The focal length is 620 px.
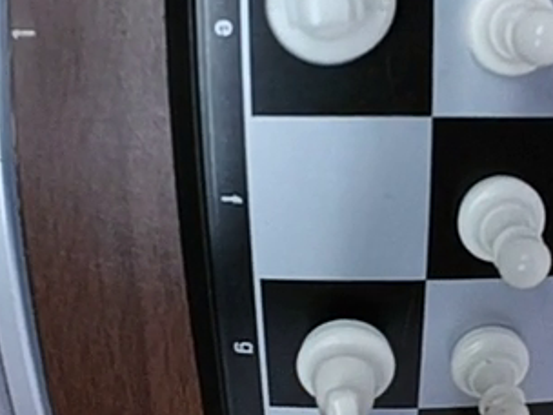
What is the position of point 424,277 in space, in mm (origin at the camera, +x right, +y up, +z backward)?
(28, -13, -114)

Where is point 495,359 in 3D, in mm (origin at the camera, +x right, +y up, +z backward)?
(41, -30, -110)

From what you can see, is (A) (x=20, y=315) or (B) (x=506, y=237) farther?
(A) (x=20, y=315)

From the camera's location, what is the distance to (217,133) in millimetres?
109

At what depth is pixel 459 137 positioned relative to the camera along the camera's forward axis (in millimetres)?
103

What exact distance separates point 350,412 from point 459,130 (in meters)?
0.051

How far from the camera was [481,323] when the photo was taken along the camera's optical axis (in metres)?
0.116

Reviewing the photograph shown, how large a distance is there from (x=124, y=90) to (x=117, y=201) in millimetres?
25

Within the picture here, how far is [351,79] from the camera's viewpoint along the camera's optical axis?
0.336 feet

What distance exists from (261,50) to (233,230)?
0.111ft

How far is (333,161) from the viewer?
10.8 cm

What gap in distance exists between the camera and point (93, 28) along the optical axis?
0.123 meters

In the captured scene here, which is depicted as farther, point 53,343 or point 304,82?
point 53,343

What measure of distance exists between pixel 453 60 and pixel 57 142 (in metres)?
0.087

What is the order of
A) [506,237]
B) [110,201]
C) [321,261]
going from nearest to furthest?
[506,237] < [321,261] < [110,201]

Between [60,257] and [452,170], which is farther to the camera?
[60,257]

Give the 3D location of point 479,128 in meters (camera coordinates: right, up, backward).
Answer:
(0.035, 0.013, -0.102)

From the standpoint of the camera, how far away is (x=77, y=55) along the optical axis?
12.5cm

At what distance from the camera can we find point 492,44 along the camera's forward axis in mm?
91

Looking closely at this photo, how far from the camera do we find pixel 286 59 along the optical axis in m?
0.103

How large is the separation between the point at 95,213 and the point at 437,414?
0.087 metres

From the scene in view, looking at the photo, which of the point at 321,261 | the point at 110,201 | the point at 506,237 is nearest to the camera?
the point at 506,237

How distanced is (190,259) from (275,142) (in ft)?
0.098
